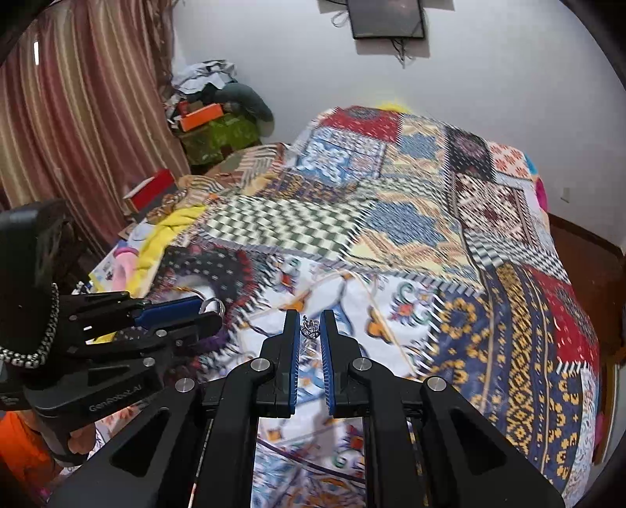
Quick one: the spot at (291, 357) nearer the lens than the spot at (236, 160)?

Yes.

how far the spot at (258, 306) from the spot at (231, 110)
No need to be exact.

1.56 m.

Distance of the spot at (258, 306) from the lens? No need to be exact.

0.27 m.

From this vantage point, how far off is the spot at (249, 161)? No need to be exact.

1.05 m.

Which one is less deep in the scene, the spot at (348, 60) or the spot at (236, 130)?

The spot at (348, 60).

